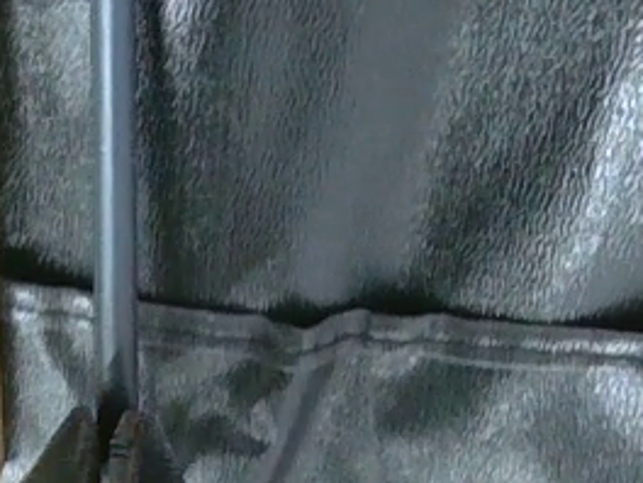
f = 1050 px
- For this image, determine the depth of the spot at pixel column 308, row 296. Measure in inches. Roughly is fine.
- 6 inches
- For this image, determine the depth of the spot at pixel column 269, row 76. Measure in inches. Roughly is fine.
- 5 inches
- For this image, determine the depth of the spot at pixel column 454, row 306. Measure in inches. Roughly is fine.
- 6 inches
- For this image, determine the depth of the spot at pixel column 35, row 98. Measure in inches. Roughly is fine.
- 5 inches
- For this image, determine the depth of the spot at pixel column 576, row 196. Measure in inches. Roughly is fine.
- 6 inches
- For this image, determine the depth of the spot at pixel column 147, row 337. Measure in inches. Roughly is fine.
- 6 inches
